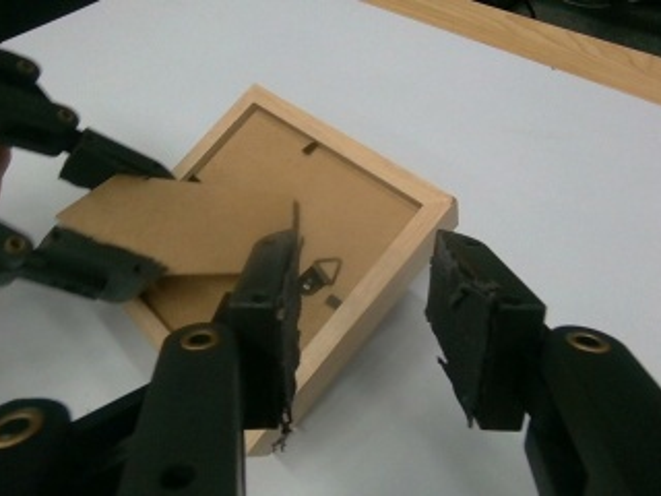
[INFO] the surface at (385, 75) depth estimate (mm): 332
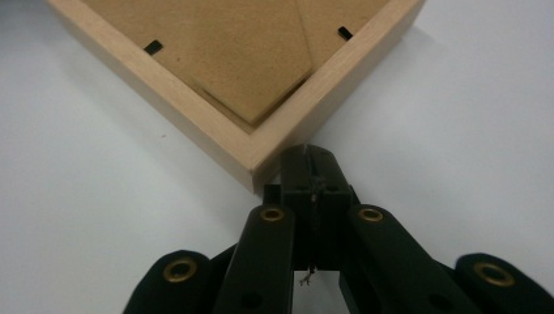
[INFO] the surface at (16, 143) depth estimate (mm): 119
